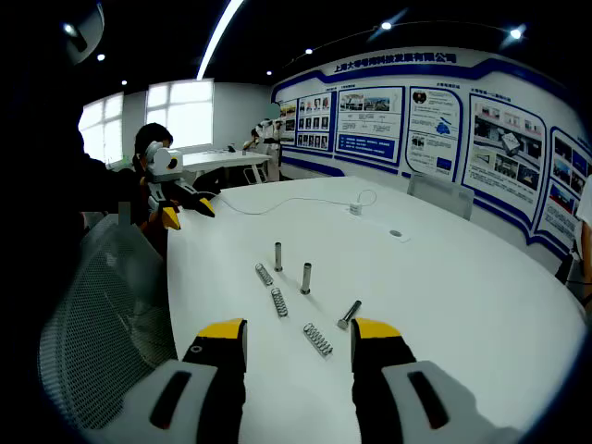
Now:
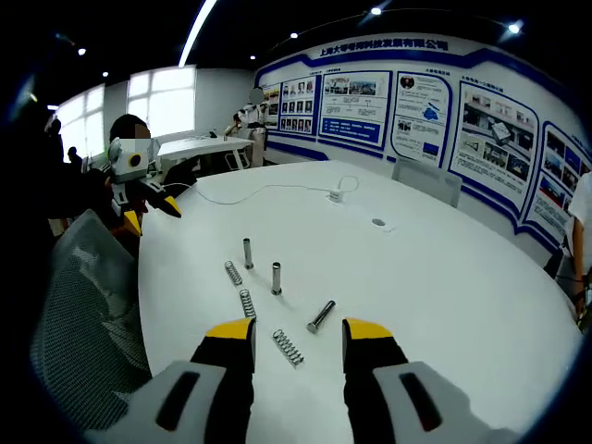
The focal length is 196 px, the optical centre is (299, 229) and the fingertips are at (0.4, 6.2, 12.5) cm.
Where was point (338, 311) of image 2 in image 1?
[361, 310]
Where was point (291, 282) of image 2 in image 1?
[319, 283]
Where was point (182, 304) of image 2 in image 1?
[213, 301]
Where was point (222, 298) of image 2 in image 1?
[253, 296]
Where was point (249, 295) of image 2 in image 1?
[280, 293]
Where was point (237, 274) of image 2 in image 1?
[268, 275]
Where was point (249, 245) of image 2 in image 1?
[280, 249]
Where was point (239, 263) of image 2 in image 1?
[269, 265]
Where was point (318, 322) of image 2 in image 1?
[346, 319]
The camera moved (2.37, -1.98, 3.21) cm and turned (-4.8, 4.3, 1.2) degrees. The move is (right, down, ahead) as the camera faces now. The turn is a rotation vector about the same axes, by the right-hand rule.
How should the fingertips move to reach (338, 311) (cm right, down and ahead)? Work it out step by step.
Match in image 1: (361, 310)
Lens distortion: small
With the camera's turn undone = (361, 310) rotated by (4.8, -4.3, -1.2) degrees = (345, 289)
Disparity in y = 289 − 311 = -22 px
Pixels from centre = 289 − 229 = 60 px
Depth = (focal length × move down − pixels from centre × move ahead) ÷ disparity = (196 × (-1.98) − 60 × 3.21) ÷ (-22) = (-388.08 − 192.6) ÷ (-22) = -580.68 ÷ (-22) = 26.4 cm
Right of the camera ≈ 5.6 cm
Down from the camera ≈ 12.0 cm
Offset = (right, down, depth) − fingertips = (5.6, 12.0, 26.4) − (0.4, 6.2, 12.5) = (5.2, 5.8, 13.9) cm
Between the fingers? no
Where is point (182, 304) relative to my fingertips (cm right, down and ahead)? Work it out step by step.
Match in image 1: (213, 301)
Lens distortion: too large to triangulate
Depth by eye ≈ 24.8 cm
Right of the camera ≈ -18.2 cm
Down from the camera ≈ 11.7 cm
Offset = (right, down, depth) − fingertips = (-18.2, 11.7, 24.8) − (0.4, 6.2, 12.5) = (-18.6, 5.5, 12.3) cm
Between the fingers? no
